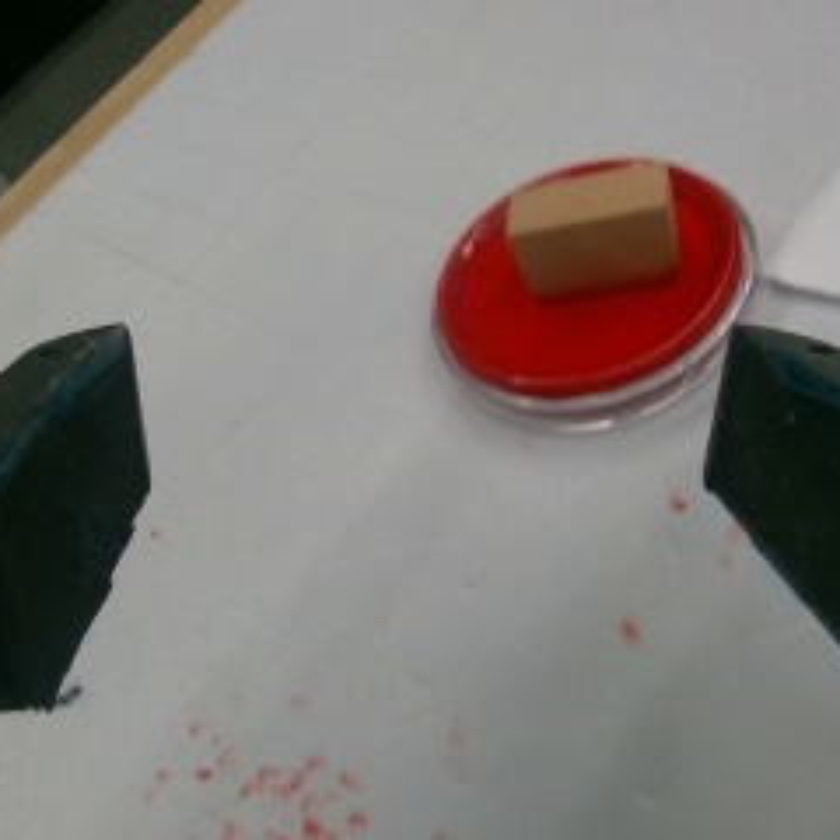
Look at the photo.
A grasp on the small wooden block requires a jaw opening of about 3.5 centimeters.
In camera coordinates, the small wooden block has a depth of 16.6 centimeters.
